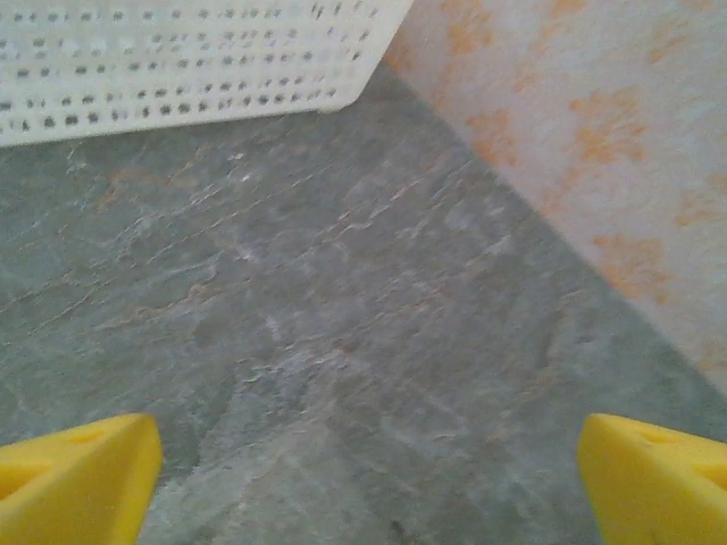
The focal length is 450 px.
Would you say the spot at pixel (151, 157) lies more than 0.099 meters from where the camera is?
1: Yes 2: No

1

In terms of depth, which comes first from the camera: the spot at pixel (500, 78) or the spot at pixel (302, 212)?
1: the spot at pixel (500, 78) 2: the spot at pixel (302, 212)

2

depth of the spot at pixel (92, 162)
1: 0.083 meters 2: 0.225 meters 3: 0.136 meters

2

